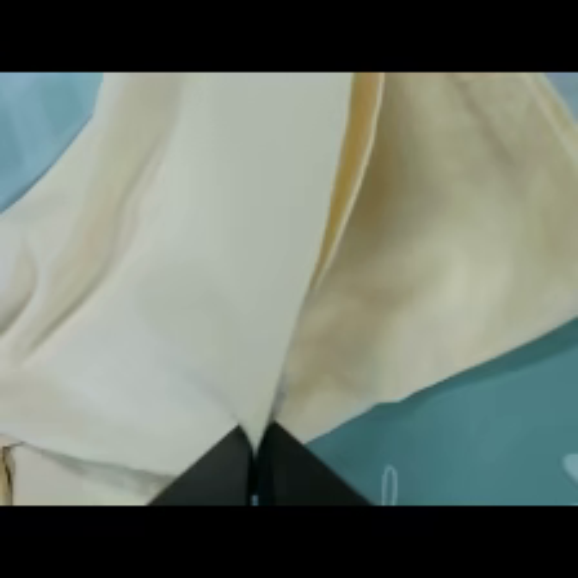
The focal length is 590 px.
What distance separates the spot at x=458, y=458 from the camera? 25.0 centimetres.
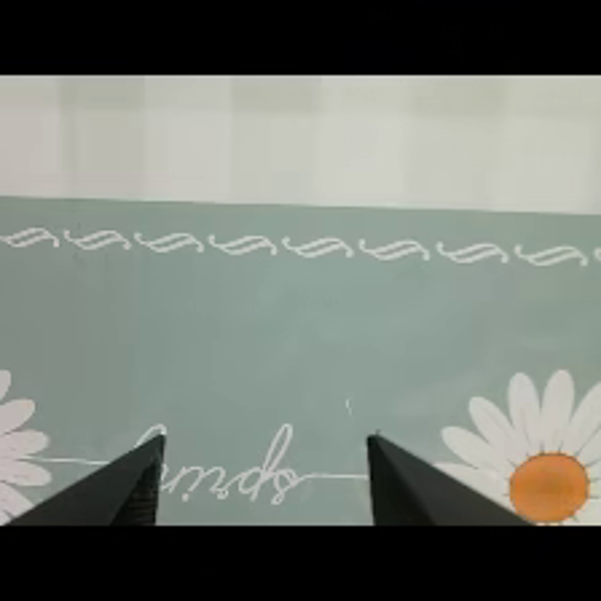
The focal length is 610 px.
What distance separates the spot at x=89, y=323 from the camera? 30.9 centimetres.
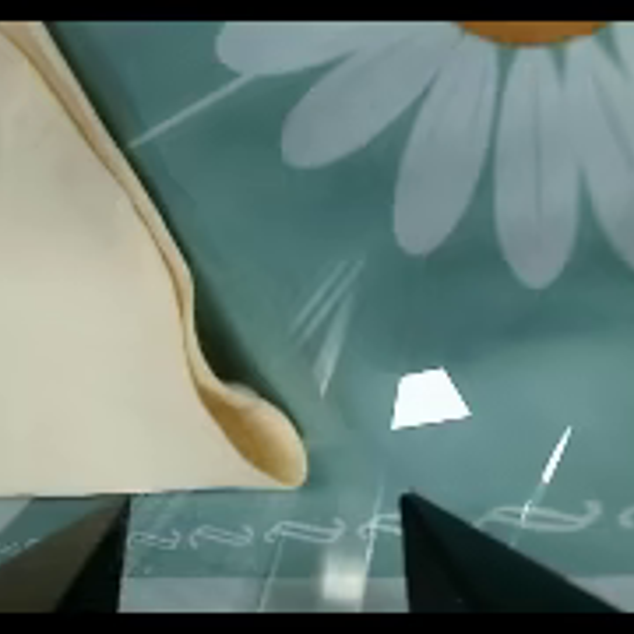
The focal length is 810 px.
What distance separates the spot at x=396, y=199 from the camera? 15.6 centimetres.
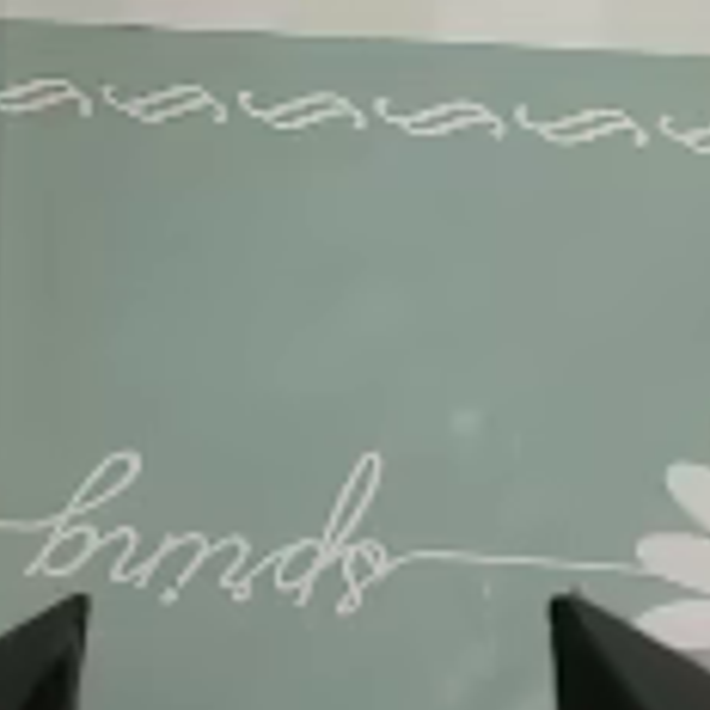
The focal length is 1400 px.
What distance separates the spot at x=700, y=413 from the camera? 36.7 centimetres.
